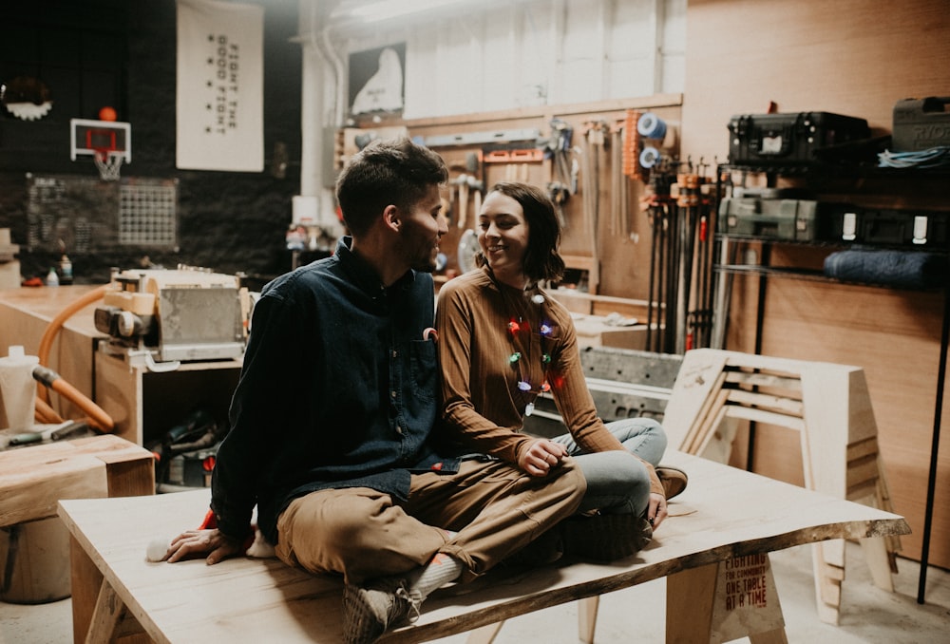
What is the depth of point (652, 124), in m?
4.691
